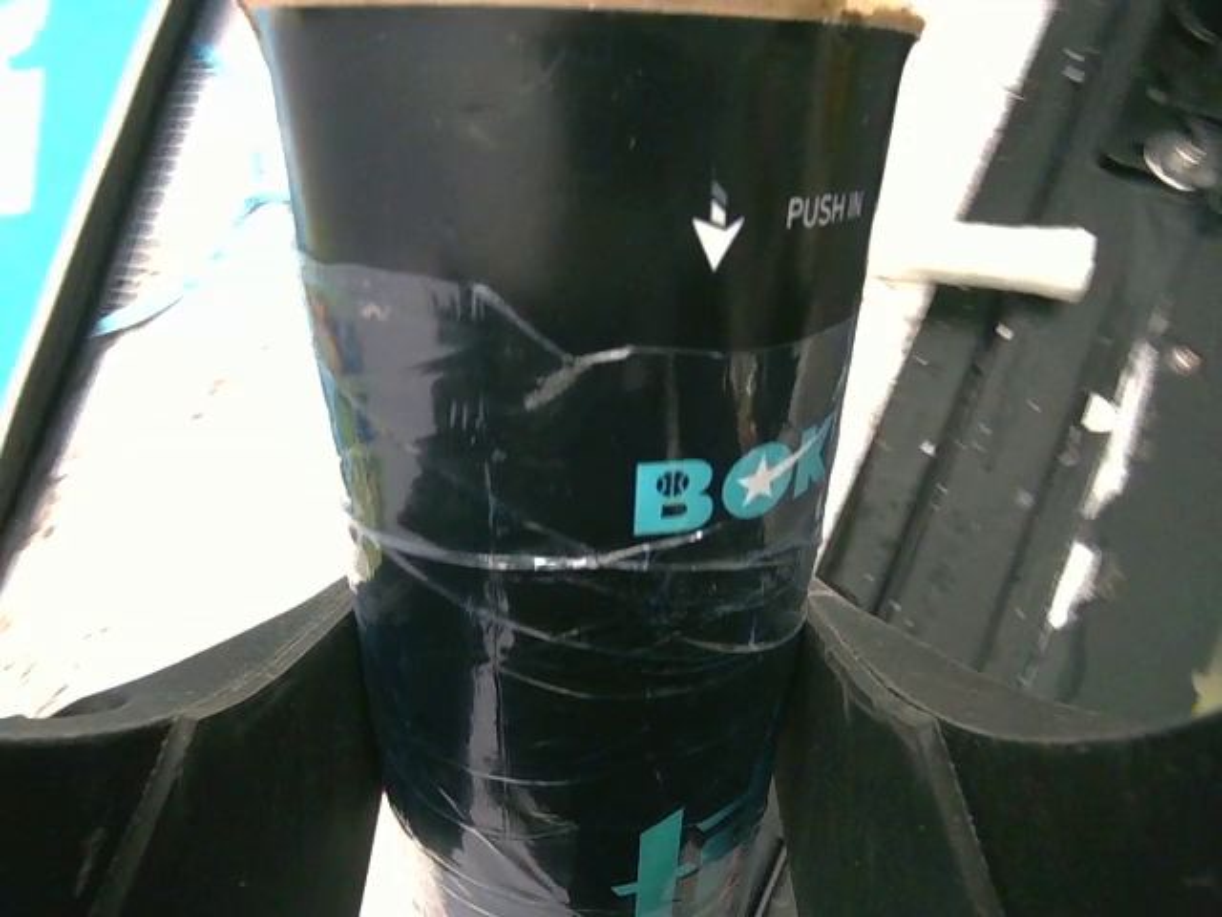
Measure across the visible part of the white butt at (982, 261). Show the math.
Real size ≈ 2.8 cm
Edges: (979, 286), (987, 223)
Size in the image = √((987 − 979)² + (286 − 223)²) = 64 px
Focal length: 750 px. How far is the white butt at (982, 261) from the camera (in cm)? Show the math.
Depth = focal length × real size ÷ size in the image = 750 × 2.8 ÷ 64 = 32.8 cm
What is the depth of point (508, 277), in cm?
6.2
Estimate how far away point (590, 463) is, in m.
0.069
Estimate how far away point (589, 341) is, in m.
0.063
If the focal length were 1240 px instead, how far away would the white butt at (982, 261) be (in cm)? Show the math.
Depth = focal length × real size ÷ size in the image = 1240 × 2.8 ÷ 64 = 54.2 cm
